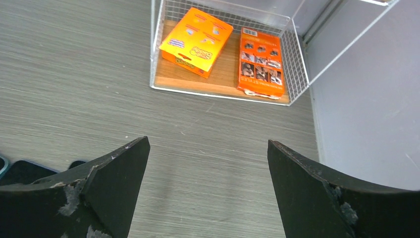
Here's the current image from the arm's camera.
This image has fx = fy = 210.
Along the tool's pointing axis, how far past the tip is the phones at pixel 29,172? 4.9 cm in the pointing direction.
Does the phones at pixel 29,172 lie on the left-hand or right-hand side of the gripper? For the phones at pixel 29,172, it's left.
